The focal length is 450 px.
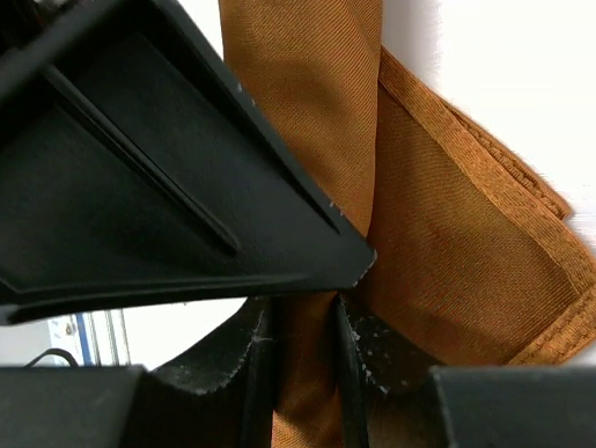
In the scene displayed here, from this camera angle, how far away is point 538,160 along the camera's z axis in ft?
0.345

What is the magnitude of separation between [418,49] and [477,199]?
44 mm

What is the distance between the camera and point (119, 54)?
0.088 metres

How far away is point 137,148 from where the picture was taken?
0.087m

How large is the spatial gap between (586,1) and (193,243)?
98mm

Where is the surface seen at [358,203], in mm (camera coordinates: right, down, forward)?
(16, -6, 120)

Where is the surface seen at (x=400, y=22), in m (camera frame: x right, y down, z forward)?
(0.029, -0.056, 0.124)

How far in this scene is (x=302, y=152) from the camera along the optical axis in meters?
0.114

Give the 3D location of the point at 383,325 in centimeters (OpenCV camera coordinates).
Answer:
(2.0, 2.3, 10.2)

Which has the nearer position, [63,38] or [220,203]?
[63,38]

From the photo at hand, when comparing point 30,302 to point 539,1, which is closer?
point 30,302

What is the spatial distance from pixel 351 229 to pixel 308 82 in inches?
1.47

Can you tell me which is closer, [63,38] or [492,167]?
[63,38]

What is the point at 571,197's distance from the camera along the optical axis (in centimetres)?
10.2

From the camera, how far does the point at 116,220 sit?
3.54 inches

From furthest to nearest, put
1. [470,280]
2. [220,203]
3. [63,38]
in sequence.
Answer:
[470,280] > [220,203] > [63,38]

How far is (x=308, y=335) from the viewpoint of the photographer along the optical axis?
4.80 inches

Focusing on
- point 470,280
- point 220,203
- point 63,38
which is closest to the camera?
point 63,38

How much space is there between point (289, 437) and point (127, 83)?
0.108 metres

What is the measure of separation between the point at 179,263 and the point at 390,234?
6.7 cm

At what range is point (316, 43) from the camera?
10.9 cm

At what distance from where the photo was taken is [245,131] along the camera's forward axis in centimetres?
9.7

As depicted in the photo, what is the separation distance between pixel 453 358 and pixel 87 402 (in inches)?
4.52
